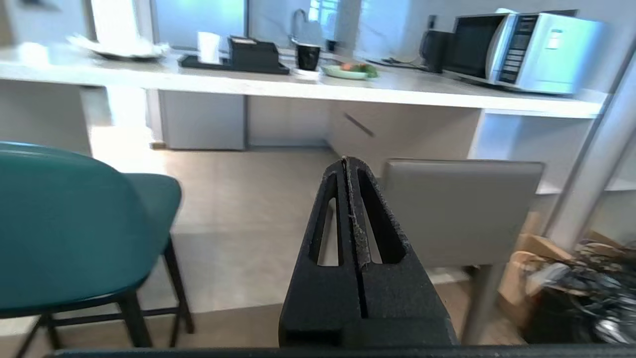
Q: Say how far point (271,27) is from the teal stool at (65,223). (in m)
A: about 2.931 meters
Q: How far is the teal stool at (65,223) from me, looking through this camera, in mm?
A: about 435 millimeters
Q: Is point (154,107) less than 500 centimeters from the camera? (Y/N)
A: Y
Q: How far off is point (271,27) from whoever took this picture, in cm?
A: about 296.1 centimeters
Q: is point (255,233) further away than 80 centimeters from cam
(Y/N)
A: Y
